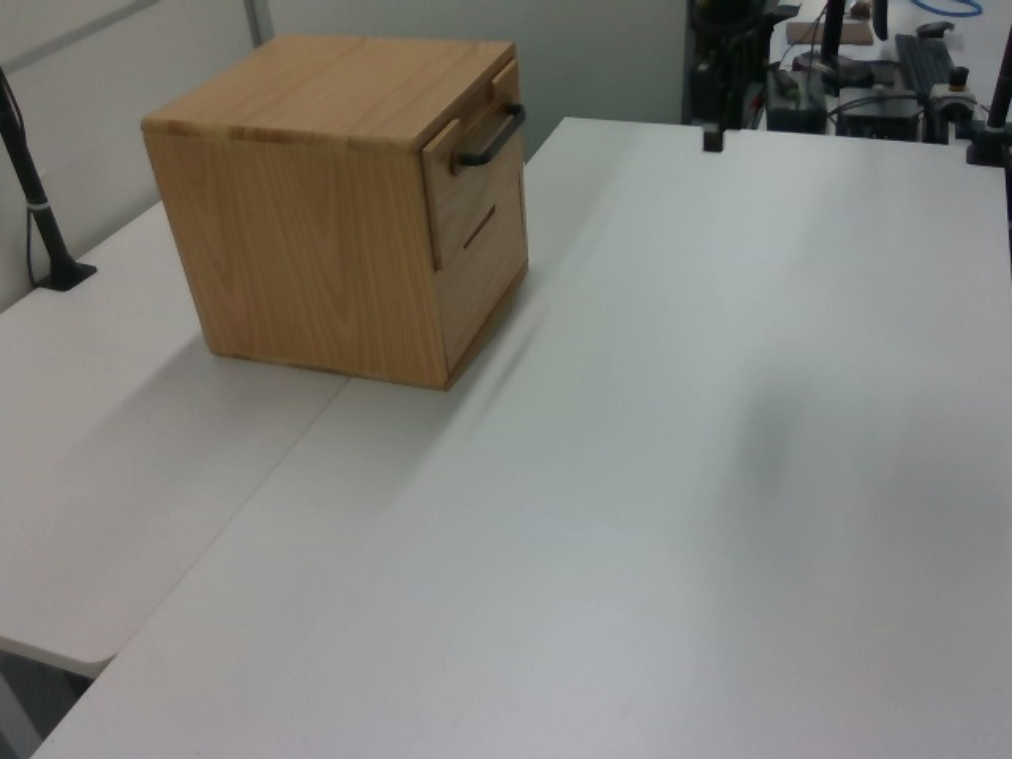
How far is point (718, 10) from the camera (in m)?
0.950
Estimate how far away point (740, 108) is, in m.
1.063
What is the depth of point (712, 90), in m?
0.970
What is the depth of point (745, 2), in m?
0.944
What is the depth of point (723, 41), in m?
0.971
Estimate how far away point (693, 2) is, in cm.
96.5
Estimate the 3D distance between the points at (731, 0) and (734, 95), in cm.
13.5
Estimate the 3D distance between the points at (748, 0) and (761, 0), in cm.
2.1
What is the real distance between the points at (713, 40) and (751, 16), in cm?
4.2
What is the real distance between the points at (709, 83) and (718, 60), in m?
0.029
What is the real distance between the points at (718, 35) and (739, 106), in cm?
11.8
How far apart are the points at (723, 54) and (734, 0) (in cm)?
5.3
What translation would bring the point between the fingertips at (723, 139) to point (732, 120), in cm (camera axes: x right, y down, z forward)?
1.3, -2.4, 1.2
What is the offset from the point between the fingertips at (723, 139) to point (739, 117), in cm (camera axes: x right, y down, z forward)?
1.9, -2.6, 0.6
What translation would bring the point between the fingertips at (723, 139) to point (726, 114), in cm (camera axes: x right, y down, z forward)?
0.6, -3.1, 1.1
